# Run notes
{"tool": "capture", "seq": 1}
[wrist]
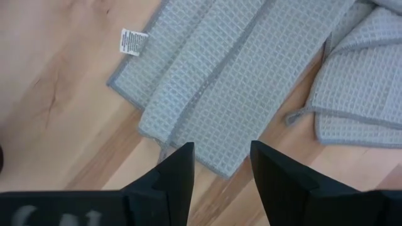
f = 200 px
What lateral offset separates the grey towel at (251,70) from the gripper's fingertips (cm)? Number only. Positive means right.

4.4

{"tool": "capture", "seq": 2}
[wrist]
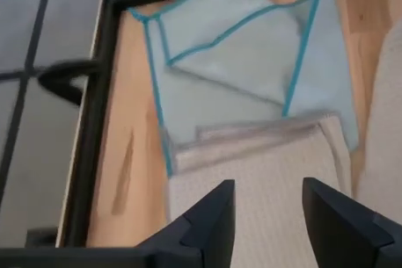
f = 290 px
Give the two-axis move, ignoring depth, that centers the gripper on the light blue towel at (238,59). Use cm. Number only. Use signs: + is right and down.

(-1.4, -3.1)

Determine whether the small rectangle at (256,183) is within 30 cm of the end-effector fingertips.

yes

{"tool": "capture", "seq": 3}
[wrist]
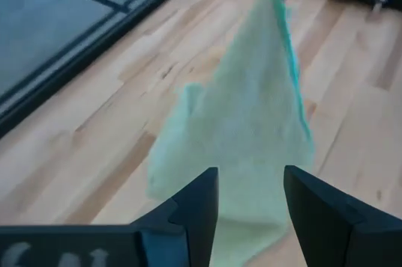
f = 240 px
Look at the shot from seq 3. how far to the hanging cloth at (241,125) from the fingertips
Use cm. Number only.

26.0

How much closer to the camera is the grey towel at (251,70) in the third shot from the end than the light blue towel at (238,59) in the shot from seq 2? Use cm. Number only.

11.5

